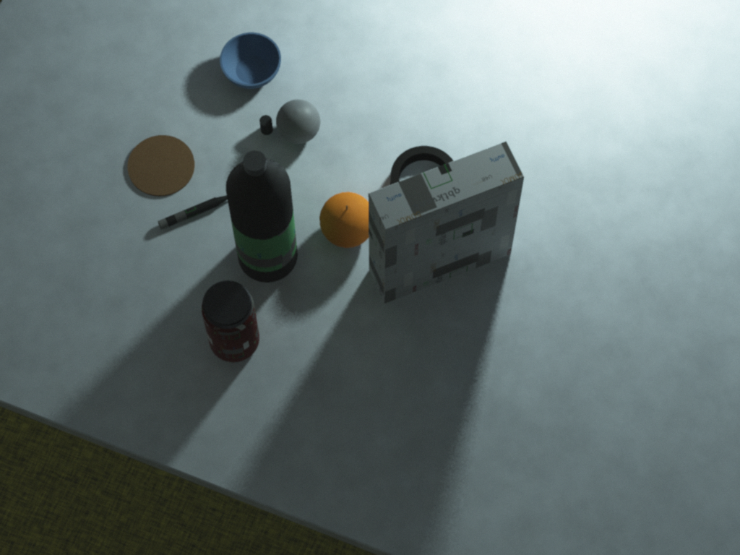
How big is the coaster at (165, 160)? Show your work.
Physical size: about 10.0 cm
Endpoints: (138, 188), (184, 142)
Apparent size = sqrt((184 - 138)^2 + (188 - 142)^2) = 65 px
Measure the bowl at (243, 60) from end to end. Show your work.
Physical size: about 9.3 cm
Endpoints: (220, 60), (280, 60)
Apparent size = 280 - 220 = 60 px
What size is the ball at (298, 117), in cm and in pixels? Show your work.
Physical size: about 6.5 cm
Endpoints: (298, 99), (298, 143)
Apparent size = 143 - 99 = 44 px
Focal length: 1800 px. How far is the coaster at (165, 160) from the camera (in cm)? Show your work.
Depth = focal length * physical size / apparent size = 1800 * 10.0 / 65 = 276.9 cm
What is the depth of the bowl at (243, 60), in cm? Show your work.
Depth = focal length * physical size / apparent size = 1800 * 9.3 / 60 = 279.0 cm
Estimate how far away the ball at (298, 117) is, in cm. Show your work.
Depth = focal length * physical size / apparent size = 1800 * 6.5 / 44 = 265.9 cm
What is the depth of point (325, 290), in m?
2.628
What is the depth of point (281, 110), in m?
2.681
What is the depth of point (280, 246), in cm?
253.3
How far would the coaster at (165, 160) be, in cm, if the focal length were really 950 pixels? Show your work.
Depth = focal length * physical size / apparent size = 950 * 10.0 / 65 = 146.2 cm
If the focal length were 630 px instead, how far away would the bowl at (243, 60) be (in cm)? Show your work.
Depth = focal length * physical size / apparent size = 630 * 9.3 / 60 = 97.7 cm
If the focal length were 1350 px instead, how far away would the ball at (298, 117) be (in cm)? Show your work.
Depth = focal length * physical size / apparent size = 1350 * 6.5 / 44 = 199.4 cm
